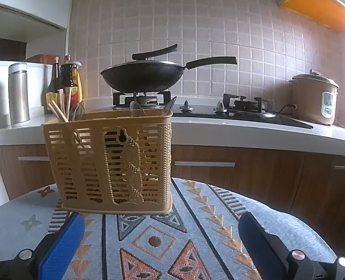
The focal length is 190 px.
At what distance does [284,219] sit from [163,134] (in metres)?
0.227

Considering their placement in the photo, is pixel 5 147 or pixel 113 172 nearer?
pixel 113 172

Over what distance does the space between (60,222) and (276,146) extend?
0.468 m

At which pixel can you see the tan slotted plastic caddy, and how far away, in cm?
(114, 167), 24.1 cm

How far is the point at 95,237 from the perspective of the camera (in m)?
0.210

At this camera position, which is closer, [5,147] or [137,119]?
[137,119]

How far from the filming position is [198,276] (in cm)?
16.0

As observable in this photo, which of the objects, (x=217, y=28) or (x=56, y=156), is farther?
(x=217, y=28)

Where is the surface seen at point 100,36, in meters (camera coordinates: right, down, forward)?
(-0.388, -0.592, 0.888)

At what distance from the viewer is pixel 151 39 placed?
89.8 cm

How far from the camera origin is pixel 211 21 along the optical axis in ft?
2.830

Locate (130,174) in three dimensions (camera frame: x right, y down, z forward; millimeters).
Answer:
(-56, 45, 245)

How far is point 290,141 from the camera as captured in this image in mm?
404

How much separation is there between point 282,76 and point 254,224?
1.098m

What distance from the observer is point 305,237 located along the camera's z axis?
198 mm

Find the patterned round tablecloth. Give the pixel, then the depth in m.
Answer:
[179, 271], 0.167 m

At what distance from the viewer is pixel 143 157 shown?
239mm

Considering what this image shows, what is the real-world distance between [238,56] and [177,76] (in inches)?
18.90

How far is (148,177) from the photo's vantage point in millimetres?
249
